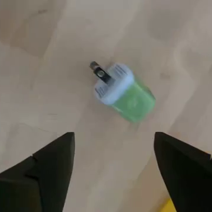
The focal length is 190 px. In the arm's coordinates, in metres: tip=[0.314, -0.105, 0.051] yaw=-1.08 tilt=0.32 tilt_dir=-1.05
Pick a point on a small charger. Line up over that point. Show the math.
Small charger: pixel (122, 92)
Spot straight below the gripper: (87, 107)
Offset right in the image ≈ 0.016 m
Offset up in the image ≈ 0.020 m
Image right, in the arm's axes = (cos(yaw), sin(yaw)) = (cos(-1.08), sin(-1.08)) = (0.471, -0.882)
Image up, in the arm's axes = (-sin(yaw), cos(yaw)) = (0.882, 0.471)
Move = offset right × image right + offset up × image up = 0.016 × (0.471, -0.882) + 0.020 × (0.882, 0.471) = (0.025, -0.005) m
Goal = tip + move = (0.314, -0.105) + (0.025, -0.005) = (0.339, -0.110) m
Length of the move = √(0.025² + (-0.005)²) = 0.025 m
Lined up before the move (within 0.02 m)? 0.025 ≥ 0.02, so no
